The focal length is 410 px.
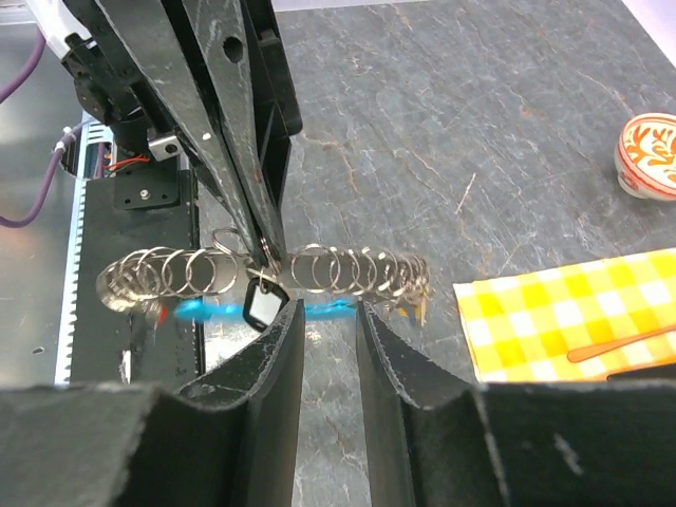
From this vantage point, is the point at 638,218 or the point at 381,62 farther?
the point at 381,62

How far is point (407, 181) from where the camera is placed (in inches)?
19.47

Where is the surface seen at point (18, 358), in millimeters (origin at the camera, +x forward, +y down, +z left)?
(382, 97, 297)

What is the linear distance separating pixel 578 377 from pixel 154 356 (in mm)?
404

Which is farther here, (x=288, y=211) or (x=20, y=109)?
(x=20, y=109)

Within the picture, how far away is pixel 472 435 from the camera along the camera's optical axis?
0.127ft

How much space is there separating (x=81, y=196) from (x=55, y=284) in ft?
0.352

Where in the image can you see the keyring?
(264, 273)

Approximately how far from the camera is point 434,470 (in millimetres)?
53

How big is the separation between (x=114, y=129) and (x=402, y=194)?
0.330 metres

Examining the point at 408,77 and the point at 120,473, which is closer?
the point at 120,473

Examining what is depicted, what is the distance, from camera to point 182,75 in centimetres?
15.2

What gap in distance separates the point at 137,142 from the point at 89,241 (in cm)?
12.2

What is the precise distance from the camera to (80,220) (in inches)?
17.77

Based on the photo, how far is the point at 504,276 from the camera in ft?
1.451

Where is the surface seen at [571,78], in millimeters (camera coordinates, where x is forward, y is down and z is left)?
(591, -254, -341)

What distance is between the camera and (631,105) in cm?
57.2

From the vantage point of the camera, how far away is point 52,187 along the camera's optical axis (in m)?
0.470
